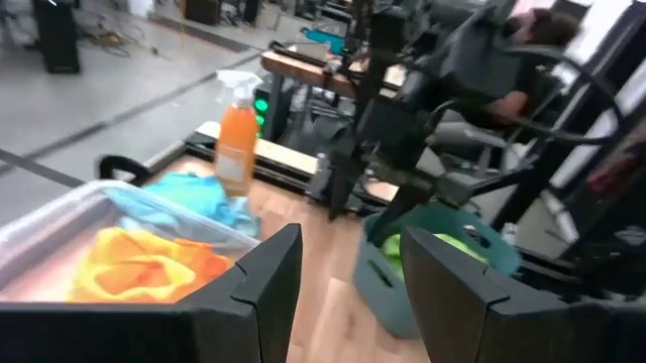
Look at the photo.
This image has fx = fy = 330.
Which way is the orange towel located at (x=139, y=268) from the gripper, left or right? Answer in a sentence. In the photo, the orange towel is found to the left of the gripper.
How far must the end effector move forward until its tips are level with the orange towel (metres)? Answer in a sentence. The gripper's remaining advance to be level with the orange towel is 0.214 metres.
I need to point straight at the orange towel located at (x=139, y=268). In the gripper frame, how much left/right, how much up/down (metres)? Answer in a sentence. The alignment correction needed for the orange towel located at (x=139, y=268) in the gripper's own frame is 0.220 metres left and 0.159 metres down.
